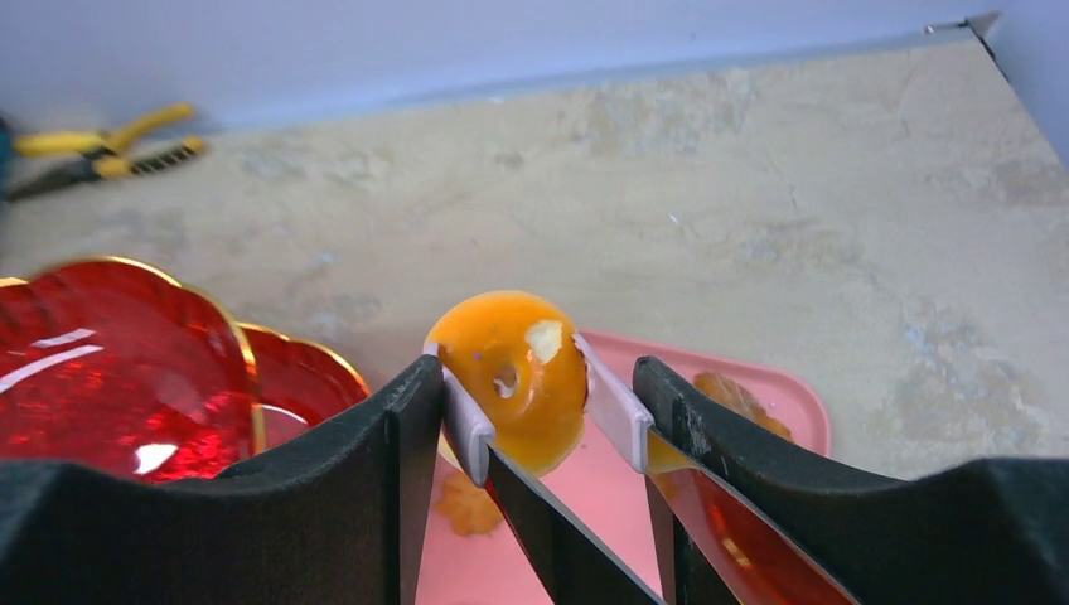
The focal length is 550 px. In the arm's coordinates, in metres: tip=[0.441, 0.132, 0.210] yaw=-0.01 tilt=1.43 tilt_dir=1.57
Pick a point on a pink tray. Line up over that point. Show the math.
Pink tray: pixel (477, 572)
Spot straight below the gripper: (538, 367)
Gap right in the image ≈ -0.056 m
Gap up in the image ≈ -0.035 m
Image right, in the arm's axes = (cos(yaw), sin(yaw)) = (cos(-0.01), sin(-0.01)) = (1.000, -0.010)
Image up, in the arm's axes = (-sin(yaw), cos(yaw)) = (0.010, 1.000)
Move = gap right × image right + gap up × image up = -0.056 × (1.000, -0.010) + (-0.035) × (0.010, 1.000) = (-0.056, -0.034) m
New position = tip + move = (0.441, 0.132) + (-0.056, -0.034) = (0.385, 0.098) m
Length of the move = √((-0.056)² + (-0.034)²) = 0.066 m
Lined up before moving (within 0.02 m)? 0.066 ≥ 0.02, so no
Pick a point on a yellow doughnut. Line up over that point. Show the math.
Yellow doughnut: pixel (509, 353)
Spot straight below the gripper: (538, 367)
Gap right in the image ≈ -0.007 m
Gap up in the image ≈ 0.003 m
Image right, in the arm's axes = (cos(yaw), sin(yaw)) = (cos(-0.01), sin(-0.01)) = (1.000, -0.010)
Image up, in the arm's axes = (-sin(yaw), cos(yaw)) = (0.010, 1.000)
Move = gap right × image right + gap up × image up = -0.007 × (1.000, -0.010) + 0.003 × (0.010, 1.000) = (-0.007, 0.003) m
New position = tip + move = (0.441, 0.132) + (-0.007, 0.003) = (0.434, 0.135) m
Length of the move = √((-0.007)² + 0.003²) = 0.008 m
Lined up before moving (within 0.02 m)? 0.008 < 0.02, so yes
